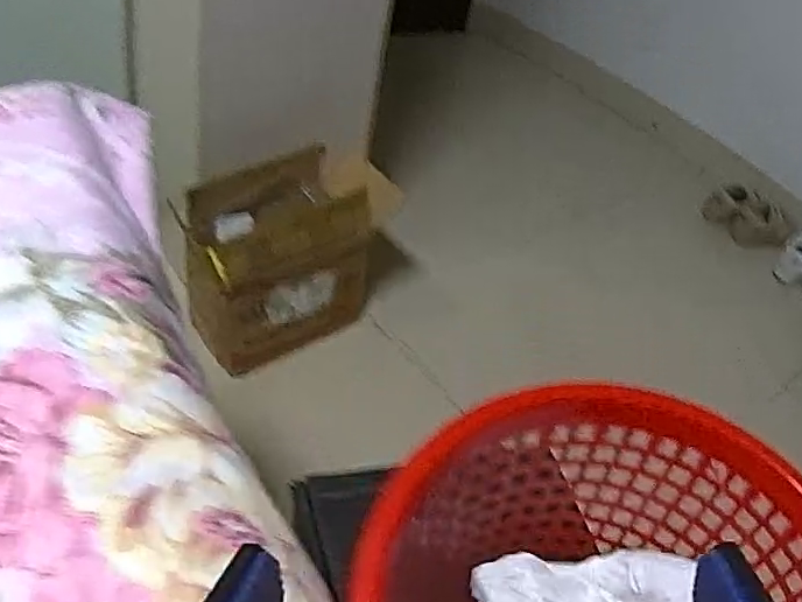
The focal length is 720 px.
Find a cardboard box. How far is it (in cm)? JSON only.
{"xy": [280, 236], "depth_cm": 98.0}
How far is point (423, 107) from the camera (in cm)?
180.2
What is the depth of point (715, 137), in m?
1.88
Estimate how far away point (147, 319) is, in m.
0.25
